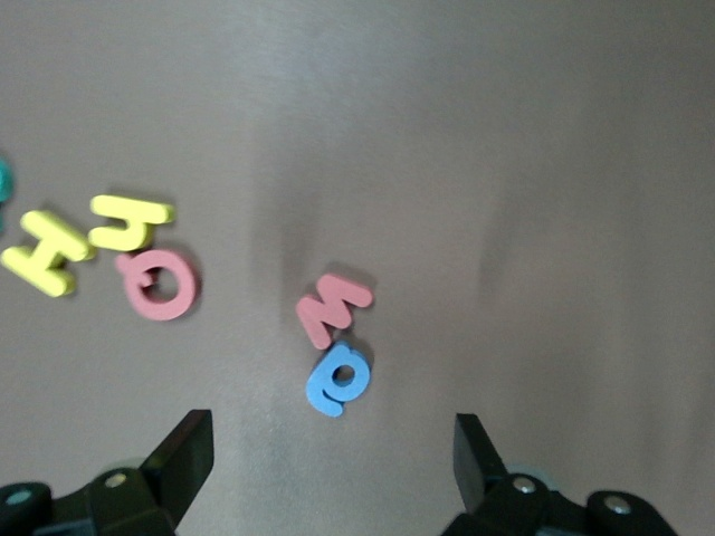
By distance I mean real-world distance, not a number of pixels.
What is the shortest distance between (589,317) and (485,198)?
7.4cm

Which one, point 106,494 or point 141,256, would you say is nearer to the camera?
point 106,494

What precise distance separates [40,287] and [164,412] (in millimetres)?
84

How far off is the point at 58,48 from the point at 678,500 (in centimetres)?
35.7

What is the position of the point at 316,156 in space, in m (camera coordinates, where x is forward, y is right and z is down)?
(0.191, -0.020, -0.051)

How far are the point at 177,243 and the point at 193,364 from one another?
59 millimetres

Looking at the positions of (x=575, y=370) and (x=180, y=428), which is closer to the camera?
(x=180, y=428)

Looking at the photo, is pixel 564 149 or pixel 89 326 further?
pixel 89 326

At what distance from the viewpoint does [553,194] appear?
190 mm

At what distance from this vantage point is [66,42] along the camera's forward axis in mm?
187

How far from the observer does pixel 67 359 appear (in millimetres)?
211

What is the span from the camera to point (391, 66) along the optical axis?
0.602 feet

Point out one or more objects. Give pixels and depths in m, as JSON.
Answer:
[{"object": "round blue letter", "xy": [339, 379], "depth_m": 0.206}]

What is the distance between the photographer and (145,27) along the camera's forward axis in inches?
7.25

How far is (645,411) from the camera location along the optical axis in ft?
0.672

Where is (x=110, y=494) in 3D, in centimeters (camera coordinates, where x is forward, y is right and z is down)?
(10.0, -5.9, 5.2)

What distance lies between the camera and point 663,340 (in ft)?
0.652

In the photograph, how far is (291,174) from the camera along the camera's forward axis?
0.192 m
